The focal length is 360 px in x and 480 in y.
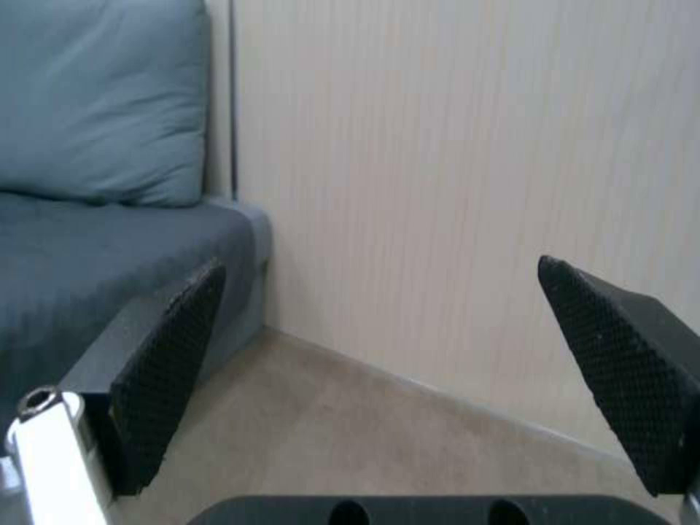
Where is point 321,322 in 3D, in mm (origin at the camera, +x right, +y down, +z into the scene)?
(-83, 134, 1020)

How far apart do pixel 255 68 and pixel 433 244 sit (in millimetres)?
562

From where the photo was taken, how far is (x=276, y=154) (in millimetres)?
951

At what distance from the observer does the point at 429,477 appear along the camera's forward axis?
71.6 centimetres

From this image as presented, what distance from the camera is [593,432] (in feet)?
2.63

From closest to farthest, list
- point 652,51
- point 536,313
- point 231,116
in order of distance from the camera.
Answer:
point 652,51 < point 536,313 < point 231,116

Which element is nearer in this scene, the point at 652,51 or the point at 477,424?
the point at 652,51

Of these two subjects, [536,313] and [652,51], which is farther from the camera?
[536,313]

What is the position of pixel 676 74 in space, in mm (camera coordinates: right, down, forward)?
(558, -239, 606)

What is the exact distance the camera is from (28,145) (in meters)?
0.82

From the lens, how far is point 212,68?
96.2 centimetres

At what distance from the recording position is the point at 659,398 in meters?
0.08

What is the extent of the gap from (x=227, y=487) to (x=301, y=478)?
5.29 inches

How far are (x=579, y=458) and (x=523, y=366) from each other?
19.0 centimetres

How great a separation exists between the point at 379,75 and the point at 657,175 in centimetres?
55.8

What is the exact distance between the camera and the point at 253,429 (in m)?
0.76

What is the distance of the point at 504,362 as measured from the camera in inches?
33.25

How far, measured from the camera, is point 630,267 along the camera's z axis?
70.2 cm

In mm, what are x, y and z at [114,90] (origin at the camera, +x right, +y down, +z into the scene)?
(-570, -307, 851)

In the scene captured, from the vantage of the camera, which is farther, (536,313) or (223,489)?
(536,313)

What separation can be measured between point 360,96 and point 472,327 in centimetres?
48.8

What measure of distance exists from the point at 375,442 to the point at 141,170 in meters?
0.73

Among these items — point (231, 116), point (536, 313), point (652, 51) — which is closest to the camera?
point (652, 51)
